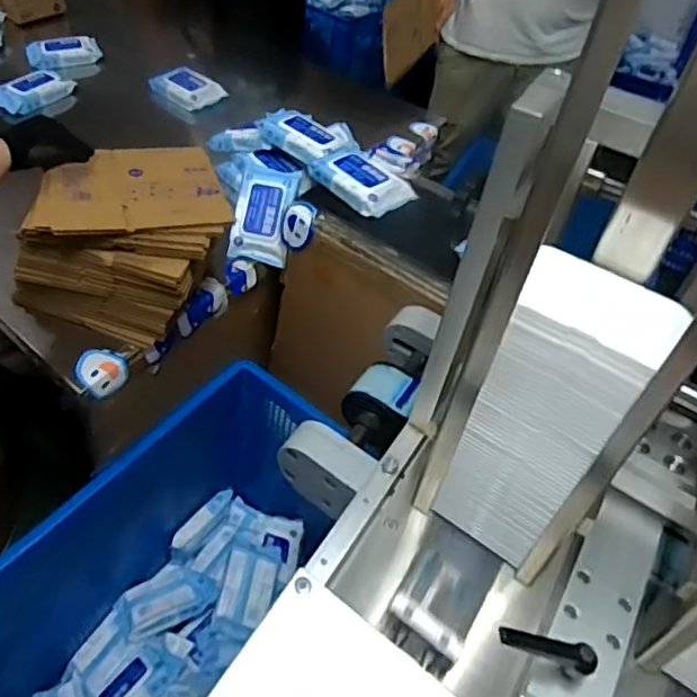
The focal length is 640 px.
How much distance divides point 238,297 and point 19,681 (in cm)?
78.7

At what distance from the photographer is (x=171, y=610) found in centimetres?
131.9

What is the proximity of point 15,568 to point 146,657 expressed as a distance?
390 mm

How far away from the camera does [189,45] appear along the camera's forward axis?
168.4 centimetres

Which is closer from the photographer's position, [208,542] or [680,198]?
[680,198]

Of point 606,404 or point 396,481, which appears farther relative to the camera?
point 396,481

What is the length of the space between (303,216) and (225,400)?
0.442m

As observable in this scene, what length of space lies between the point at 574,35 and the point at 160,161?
110.0 centimetres

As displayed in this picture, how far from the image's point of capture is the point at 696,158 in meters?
0.401

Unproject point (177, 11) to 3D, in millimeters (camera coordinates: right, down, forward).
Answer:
(-486, -960, 1640)

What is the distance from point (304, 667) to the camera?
517mm

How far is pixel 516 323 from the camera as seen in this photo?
44.9cm

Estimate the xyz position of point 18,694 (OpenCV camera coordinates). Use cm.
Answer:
(-59.9, 60.5, 122.7)

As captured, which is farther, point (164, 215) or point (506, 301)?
point (164, 215)

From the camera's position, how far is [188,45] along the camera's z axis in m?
1.683

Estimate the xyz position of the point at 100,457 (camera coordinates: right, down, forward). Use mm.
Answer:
(-399, 168, 1035)

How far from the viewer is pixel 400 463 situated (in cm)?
64.3

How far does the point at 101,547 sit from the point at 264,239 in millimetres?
631

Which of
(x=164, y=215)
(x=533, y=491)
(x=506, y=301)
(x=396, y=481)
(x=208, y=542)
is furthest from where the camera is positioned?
(x=208, y=542)

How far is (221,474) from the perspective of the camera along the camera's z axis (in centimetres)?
139.8

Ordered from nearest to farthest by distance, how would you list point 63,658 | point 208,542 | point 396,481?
point 396,481 < point 63,658 < point 208,542

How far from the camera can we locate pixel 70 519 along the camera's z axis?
1.055 metres

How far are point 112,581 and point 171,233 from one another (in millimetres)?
776
